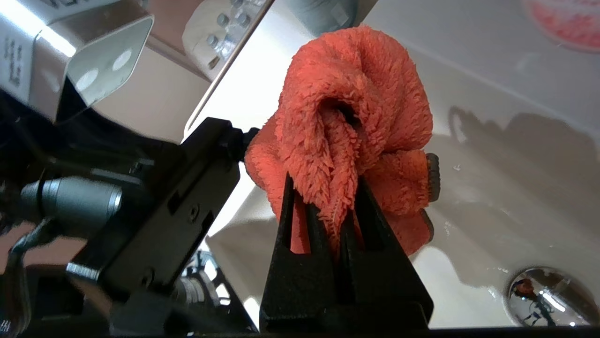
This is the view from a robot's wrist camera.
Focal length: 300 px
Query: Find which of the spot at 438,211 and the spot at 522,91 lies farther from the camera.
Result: Probably the spot at 438,211.
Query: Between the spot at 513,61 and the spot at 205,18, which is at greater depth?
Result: Looks like the spot at 205,18.
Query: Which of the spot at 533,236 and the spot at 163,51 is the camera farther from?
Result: It would be the spot at 163,51.
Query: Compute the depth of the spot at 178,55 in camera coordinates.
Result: 120.0 centimetres or so.
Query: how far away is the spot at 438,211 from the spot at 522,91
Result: My estimate is 16.1 centimetres.
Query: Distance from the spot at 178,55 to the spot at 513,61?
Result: The distance is about 122.3 centimetres.
